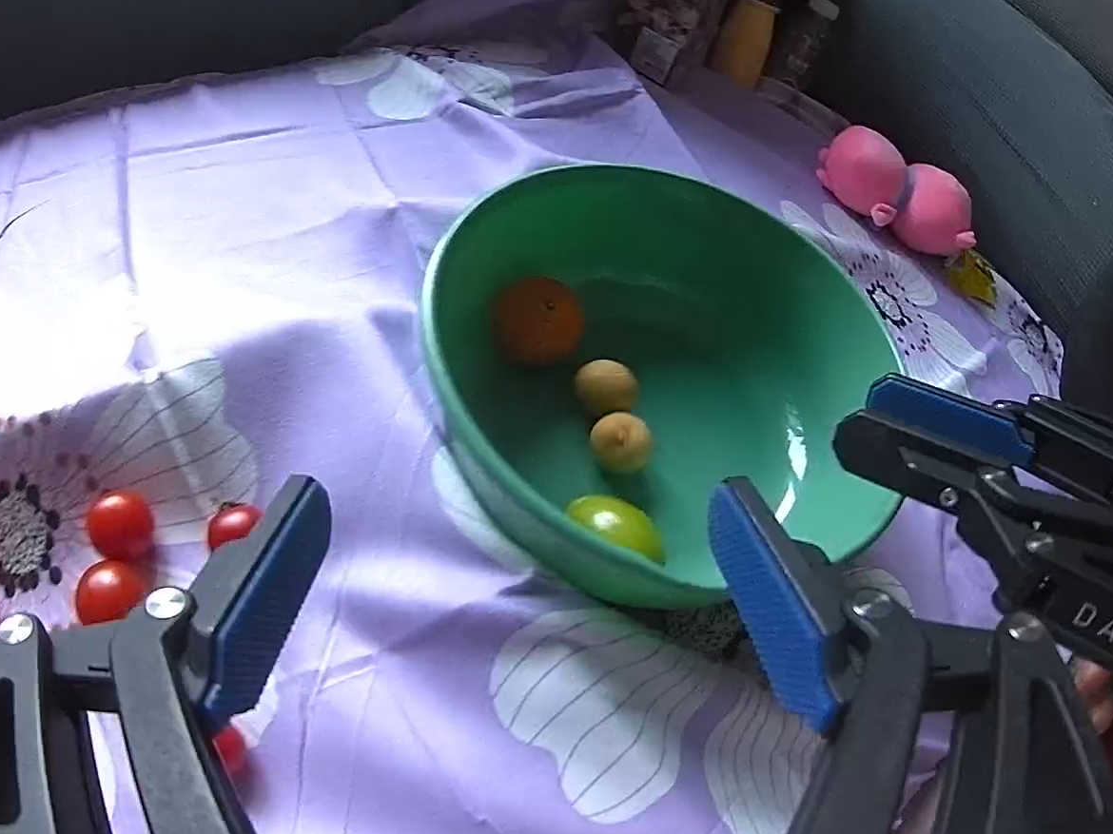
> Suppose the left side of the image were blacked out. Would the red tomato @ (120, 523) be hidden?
yes
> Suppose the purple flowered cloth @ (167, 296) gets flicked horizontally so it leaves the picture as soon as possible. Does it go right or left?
left
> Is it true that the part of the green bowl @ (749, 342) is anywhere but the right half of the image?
no
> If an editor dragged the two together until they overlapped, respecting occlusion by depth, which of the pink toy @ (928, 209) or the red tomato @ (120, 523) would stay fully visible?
the red tomato
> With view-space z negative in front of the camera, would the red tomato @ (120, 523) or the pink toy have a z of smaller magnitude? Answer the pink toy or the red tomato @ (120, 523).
the red tomato
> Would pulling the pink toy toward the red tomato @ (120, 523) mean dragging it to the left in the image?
yes
